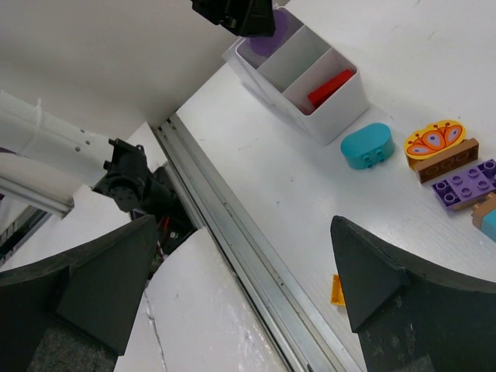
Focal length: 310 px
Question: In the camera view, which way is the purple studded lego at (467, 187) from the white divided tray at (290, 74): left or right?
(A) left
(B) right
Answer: B

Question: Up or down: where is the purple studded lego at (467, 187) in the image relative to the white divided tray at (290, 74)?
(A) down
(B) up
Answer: A

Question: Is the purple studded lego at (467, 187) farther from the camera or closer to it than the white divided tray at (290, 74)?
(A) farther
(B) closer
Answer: B

